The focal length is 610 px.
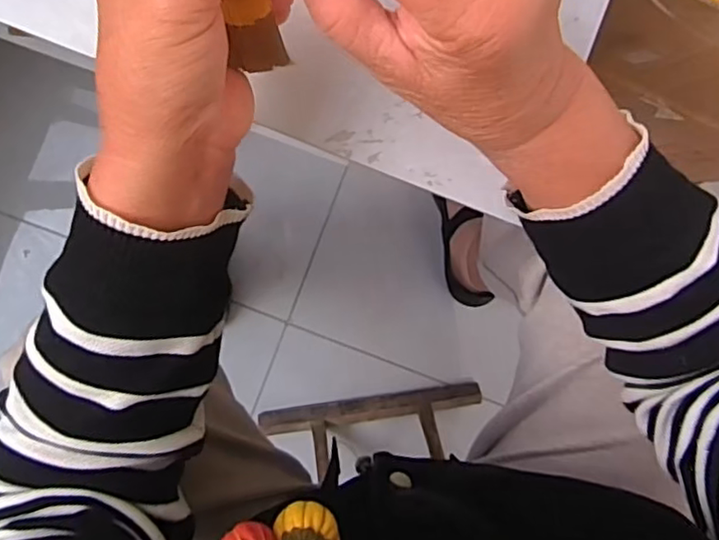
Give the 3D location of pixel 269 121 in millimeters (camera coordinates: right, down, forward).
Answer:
(-49, -81, 319)

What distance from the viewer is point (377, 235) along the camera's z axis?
0.869 m

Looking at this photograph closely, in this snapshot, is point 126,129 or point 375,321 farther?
point 375,321

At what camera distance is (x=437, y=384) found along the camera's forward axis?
0.909 metres

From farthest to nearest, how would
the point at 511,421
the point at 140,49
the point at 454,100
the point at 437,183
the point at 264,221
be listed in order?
1. the point at 264,221
2. the point at 511,421
3. the point at 437,183
4. the point at 454,100
5. the point at 140,49

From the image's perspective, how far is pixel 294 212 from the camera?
0.841 meters

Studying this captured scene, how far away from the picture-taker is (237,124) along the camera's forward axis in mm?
248

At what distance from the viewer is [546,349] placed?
47.8cm

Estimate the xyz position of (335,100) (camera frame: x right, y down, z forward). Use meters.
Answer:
(-0.014, -0.094, 0.324)

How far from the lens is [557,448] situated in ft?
1.538

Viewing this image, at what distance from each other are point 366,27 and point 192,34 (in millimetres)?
65

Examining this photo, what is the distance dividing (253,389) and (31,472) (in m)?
0.588

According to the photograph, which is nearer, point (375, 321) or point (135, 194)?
point (135, 194)

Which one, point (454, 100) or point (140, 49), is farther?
point (454, 100)

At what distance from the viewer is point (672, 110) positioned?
51.4 centimetres

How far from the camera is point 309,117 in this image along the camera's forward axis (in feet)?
1.063

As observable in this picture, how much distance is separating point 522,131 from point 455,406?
2.244 ft

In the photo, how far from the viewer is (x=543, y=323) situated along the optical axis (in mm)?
483

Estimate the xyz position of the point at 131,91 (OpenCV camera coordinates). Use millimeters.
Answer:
(-84, -65, 208)

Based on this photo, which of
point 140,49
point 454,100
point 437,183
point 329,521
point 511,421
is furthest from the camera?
point 511,421

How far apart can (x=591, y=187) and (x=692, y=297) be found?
3.09 inches

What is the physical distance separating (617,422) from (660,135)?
0.273m
